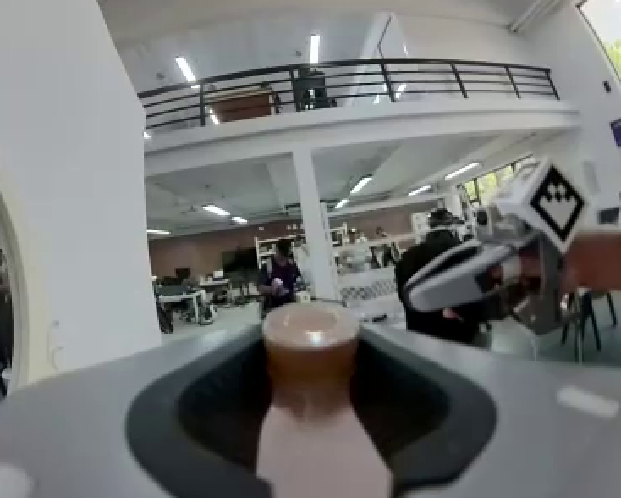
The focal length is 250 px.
Which is nearer in depth, pixel column 141, row 212 or pixel column 498, row 71?
Answer: pixel column 141, row 212
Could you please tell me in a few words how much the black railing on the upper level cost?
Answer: Sorry, the photo can't show that.
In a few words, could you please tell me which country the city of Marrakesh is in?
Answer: It is in Morocco.
Guess how far pixel column 241, row 90 is from the lens. [m]
Answer: 2.74
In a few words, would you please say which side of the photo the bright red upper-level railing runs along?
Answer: The railing is black, not red; it runs along the top.
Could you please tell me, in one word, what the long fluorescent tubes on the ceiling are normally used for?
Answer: Lighting
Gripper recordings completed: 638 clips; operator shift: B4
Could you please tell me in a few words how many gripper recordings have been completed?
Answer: 638 clips
Give the depth of the spot at column 308, row 349 relative to the camera. [m]
Answer: 0.09
